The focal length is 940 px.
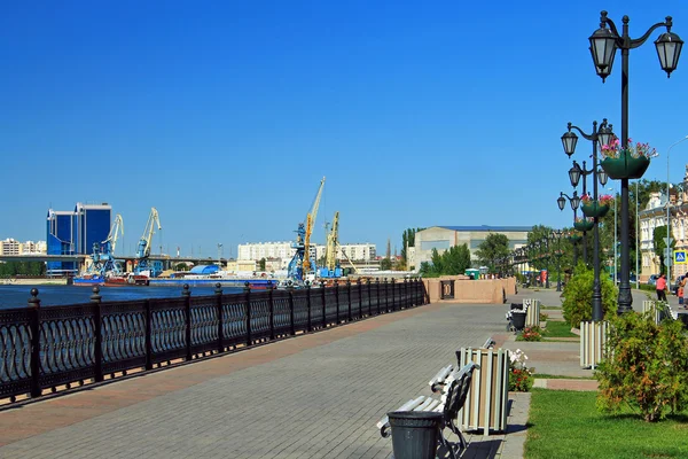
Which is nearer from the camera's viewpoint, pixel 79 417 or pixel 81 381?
pixel 79 417

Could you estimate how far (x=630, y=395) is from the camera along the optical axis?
962 centimetres

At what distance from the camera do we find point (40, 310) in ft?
38.9

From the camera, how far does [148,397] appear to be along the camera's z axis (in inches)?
480

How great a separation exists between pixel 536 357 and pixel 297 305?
7.80 m

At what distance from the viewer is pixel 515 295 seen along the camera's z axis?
6731 cm

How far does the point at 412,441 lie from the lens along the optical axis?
6578mm

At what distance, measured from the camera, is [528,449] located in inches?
336

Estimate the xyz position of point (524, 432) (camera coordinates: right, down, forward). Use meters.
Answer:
(1.85, 2.07, 9.62)

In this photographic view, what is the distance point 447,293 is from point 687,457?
163ft

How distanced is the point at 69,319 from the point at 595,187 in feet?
55.7

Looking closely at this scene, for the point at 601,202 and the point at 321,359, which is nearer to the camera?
the point at 321,359

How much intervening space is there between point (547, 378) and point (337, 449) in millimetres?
6915

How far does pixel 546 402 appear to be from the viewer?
11.8 metres

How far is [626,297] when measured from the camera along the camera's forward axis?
13.7m

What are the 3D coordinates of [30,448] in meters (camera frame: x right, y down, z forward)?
(-2.88, 2.00, 8.62)

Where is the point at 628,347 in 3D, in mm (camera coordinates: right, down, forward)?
(2917, 1203, 9609)

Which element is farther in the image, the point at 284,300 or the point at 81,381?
the point at 284,300

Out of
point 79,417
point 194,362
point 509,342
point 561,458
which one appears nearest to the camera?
point 561,458

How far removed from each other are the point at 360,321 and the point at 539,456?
2356 centimetres

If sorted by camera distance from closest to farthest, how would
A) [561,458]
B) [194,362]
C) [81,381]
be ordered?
[561,458] → [81,381] → [194,362]

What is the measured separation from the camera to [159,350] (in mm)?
15641

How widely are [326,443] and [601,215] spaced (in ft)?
58.4
